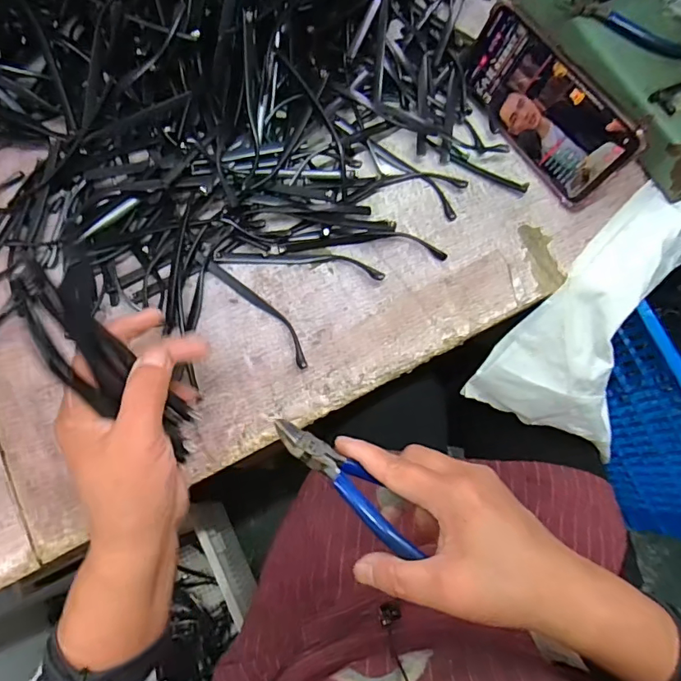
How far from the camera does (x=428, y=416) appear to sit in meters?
0.474

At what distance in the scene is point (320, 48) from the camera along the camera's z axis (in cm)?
42.2

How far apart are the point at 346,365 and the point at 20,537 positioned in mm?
263

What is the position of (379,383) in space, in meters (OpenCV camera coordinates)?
(0.029, 0.032, 0.381)

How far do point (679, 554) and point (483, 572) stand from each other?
1078 mm

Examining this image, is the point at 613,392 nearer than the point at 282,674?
No

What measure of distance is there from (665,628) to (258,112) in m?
0.429

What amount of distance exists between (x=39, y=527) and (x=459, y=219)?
15.81 inches

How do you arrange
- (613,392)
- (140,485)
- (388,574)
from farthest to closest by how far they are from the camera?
(613,392) > (388,574) > (140,485)

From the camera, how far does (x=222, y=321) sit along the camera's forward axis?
389 mm

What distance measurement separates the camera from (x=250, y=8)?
373 mm

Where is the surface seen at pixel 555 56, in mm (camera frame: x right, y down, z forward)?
(165, -219, 376)

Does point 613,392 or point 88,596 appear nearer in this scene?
point 88,596

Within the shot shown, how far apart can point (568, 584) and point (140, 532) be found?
20.9 centimetres

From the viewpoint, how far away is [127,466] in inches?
9.29

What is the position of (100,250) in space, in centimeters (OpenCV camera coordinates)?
(-19.2, -7.2, 38.3)

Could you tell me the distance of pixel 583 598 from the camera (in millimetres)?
241

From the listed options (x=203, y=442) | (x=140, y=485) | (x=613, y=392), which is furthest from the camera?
(x=613, y=392)

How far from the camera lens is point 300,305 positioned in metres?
0.394

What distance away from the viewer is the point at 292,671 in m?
0.373

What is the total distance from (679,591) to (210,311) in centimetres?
116.6

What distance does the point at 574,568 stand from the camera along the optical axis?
25.2cm

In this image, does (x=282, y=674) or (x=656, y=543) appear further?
(x=656, y=543)
